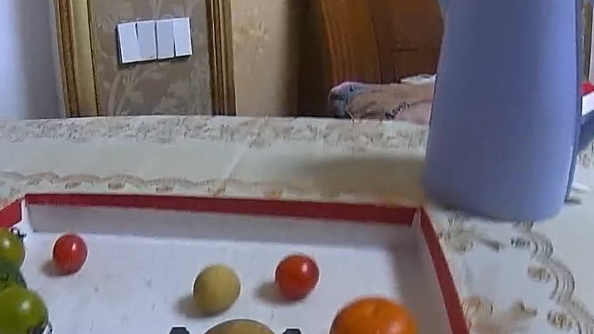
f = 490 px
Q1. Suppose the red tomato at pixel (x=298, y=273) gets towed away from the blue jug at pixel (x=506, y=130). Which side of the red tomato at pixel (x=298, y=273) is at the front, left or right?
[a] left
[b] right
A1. a

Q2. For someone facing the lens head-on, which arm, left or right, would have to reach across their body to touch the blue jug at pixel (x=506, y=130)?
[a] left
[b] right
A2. b

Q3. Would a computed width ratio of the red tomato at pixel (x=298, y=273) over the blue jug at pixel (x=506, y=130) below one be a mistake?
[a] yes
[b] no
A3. b

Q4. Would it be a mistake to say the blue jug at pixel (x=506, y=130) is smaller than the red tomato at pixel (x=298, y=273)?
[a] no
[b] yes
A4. b

